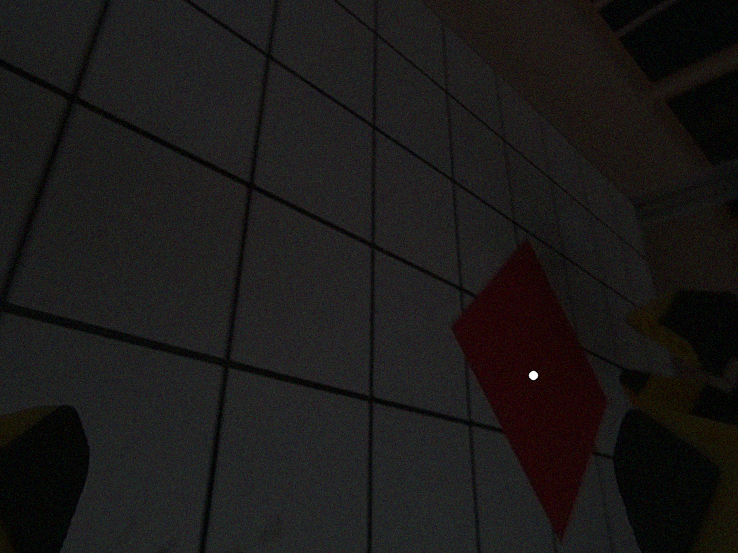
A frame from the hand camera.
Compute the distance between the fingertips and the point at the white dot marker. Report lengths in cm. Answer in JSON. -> {"result_cm": 41.4}
